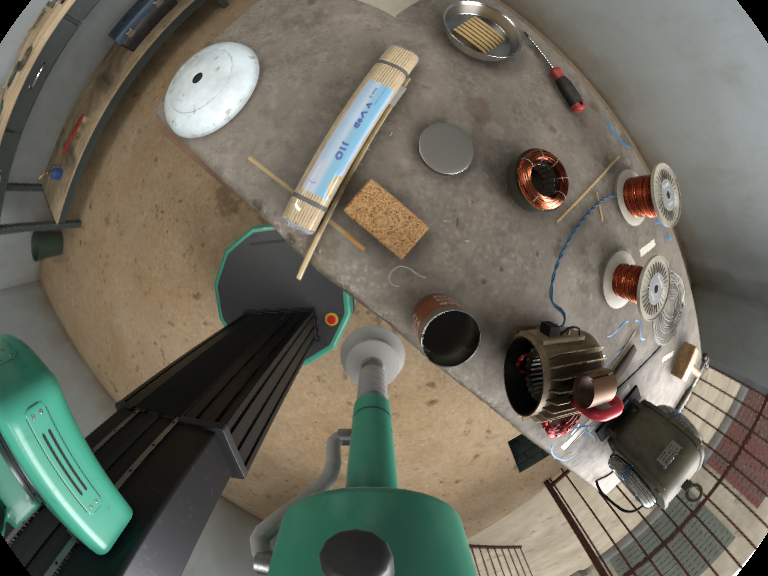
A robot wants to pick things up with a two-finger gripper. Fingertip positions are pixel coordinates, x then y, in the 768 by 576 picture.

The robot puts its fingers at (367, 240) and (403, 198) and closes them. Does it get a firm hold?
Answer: Yes

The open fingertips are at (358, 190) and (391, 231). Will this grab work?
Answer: No

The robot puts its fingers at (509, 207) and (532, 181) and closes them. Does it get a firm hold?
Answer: Yes

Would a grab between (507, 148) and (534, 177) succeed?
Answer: Yes

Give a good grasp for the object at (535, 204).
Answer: [[504, 201], [537, 185]]

